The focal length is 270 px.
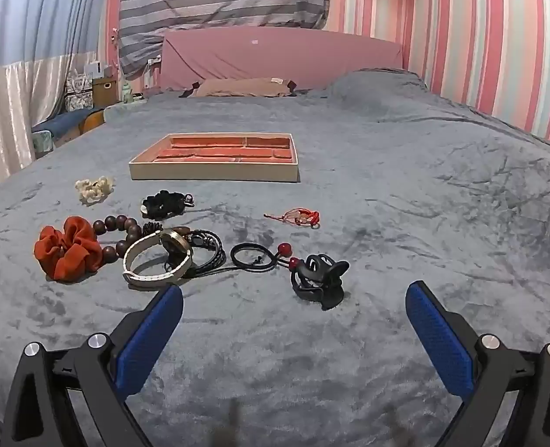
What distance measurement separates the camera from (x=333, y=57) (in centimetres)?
178.3

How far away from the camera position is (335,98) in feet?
5.088

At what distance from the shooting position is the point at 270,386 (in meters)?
0.174

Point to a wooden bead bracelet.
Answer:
(116,231)

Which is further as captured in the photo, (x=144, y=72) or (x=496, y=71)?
(x=144, y=72)

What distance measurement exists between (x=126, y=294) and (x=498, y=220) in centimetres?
55.8

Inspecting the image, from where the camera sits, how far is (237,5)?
1.586 meters

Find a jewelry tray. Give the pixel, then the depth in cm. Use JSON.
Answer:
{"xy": [214, 173], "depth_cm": 47.4}

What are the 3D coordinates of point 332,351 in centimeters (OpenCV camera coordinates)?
(4.7, 10.7, 20.5)

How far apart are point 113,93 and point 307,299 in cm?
255.7

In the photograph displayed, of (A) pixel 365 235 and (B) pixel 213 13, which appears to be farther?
(B) pixel 213 13

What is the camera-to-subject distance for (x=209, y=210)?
0.385m

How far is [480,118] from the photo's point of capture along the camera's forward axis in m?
0.841

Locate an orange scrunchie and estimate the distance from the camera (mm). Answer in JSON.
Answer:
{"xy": [68, 253], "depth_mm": 238}

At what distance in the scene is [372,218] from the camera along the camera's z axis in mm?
383

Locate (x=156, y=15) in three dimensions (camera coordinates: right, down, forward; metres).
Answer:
(-1.008, -1.659, 1.560)

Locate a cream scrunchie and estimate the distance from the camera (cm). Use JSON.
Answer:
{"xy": [94, 190], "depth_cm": 39.1}

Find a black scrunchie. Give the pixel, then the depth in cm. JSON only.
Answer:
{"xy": [166, 205], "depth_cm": 36.4}

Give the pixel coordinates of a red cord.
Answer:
(297, 215)

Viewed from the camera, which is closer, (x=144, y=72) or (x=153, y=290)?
(x=153, y=290)

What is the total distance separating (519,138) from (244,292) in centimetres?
78.7

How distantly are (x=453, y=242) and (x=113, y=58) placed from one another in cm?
271.7

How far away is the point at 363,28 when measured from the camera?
68.56 inches
